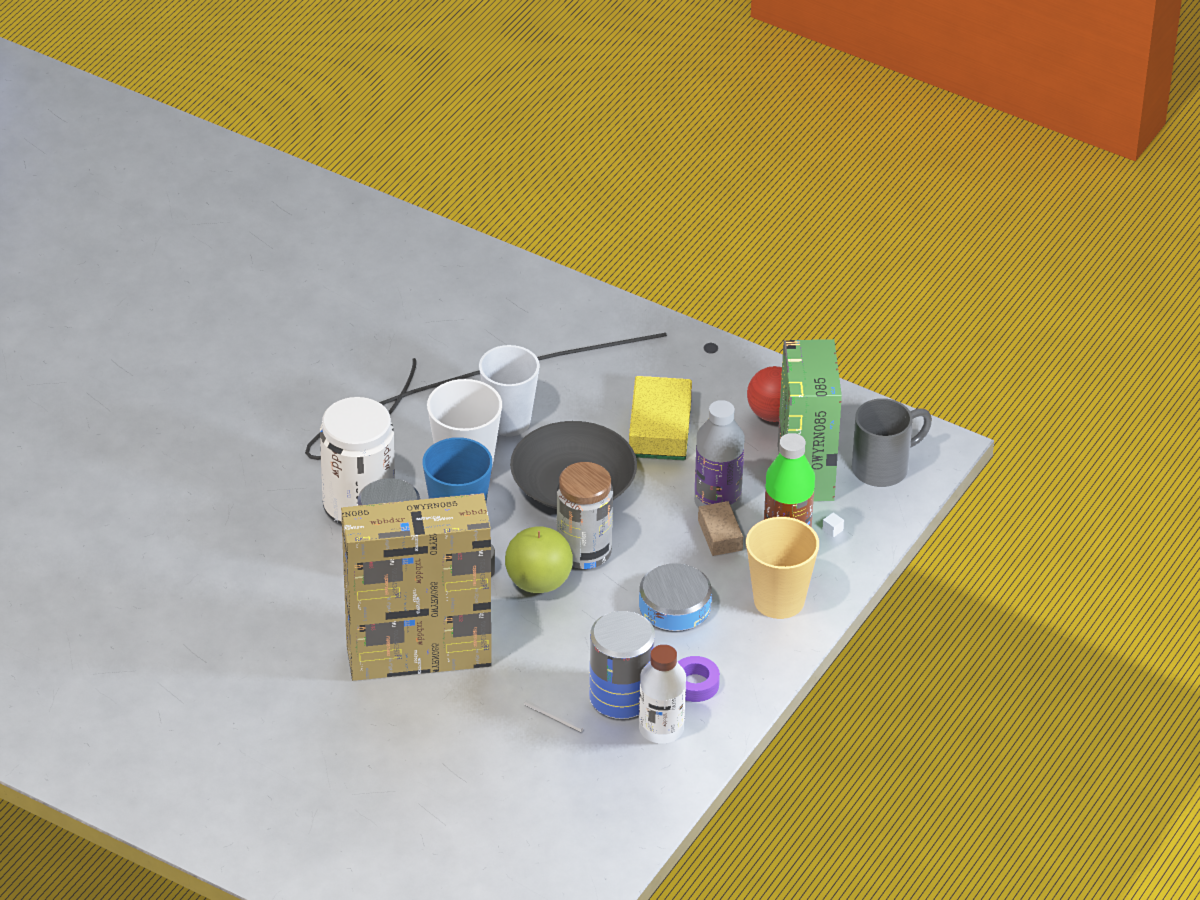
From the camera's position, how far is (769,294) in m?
6.89

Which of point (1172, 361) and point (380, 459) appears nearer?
point (380, 459)

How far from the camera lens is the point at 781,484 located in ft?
16.94

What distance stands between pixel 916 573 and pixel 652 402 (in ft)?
3.76

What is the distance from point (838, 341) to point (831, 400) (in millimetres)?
1600

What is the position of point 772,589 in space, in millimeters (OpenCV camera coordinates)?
(202, 163, 5150)

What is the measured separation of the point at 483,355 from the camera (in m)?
5.38

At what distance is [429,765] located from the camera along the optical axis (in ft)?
16.46

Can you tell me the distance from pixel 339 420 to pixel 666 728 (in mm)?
556

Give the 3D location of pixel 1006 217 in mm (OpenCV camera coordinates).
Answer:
(649, -371, 7031)

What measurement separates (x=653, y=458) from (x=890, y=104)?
1.98 meters

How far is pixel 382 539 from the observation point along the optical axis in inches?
195.22

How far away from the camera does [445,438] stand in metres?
5.27

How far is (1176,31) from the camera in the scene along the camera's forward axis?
7.06 m

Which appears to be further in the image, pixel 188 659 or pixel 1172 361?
pixel 1172 361

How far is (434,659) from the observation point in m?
5.11

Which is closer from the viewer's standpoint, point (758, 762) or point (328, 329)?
point (328, 329)
